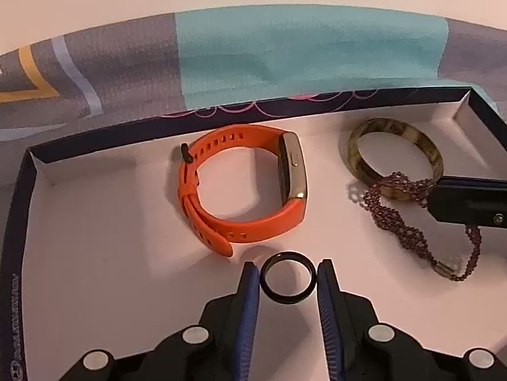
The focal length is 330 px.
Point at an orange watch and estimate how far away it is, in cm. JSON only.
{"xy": [218, 234], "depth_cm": 13.5}
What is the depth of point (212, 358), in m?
0.073
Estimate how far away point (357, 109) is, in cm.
19.8
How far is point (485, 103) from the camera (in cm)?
20.8
